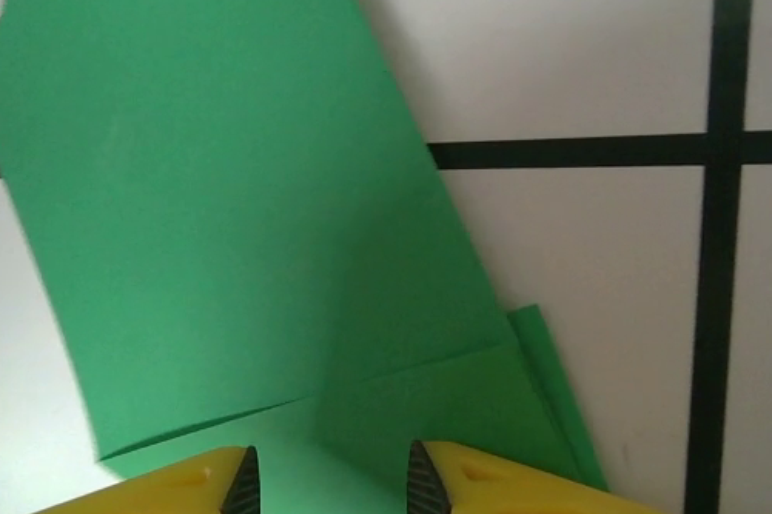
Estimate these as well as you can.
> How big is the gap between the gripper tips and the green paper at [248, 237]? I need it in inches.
Approximately 1.7 inches.
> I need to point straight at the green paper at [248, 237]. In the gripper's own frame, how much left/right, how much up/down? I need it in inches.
Left 0.6 inches and up 1.0 inches.
